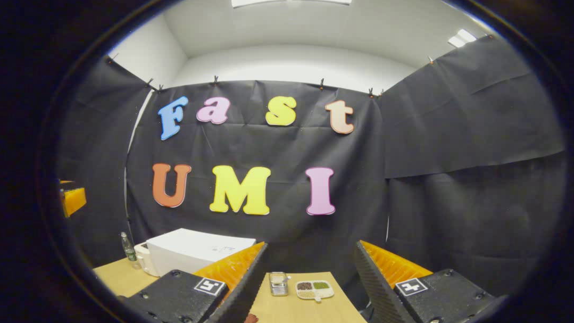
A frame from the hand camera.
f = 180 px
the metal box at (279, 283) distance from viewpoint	57cm
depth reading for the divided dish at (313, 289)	54cm
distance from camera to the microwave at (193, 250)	49cm
